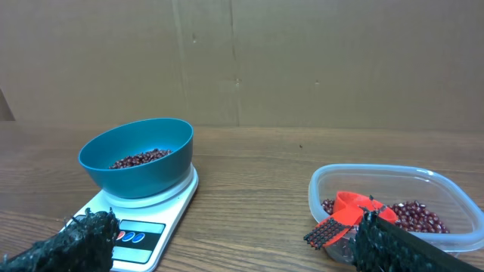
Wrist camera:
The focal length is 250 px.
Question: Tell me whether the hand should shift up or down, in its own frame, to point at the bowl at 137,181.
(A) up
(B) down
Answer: (B)

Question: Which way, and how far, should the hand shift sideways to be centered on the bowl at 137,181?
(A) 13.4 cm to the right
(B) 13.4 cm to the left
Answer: (B)

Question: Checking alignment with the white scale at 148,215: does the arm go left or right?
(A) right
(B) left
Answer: (B)

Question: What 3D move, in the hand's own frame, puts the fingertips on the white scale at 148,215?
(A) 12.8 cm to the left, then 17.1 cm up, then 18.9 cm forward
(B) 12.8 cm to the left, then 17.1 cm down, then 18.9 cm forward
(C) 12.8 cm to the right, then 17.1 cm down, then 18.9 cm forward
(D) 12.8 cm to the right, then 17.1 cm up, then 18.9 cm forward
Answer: (B)

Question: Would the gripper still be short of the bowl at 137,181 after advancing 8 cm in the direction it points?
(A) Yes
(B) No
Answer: (A)

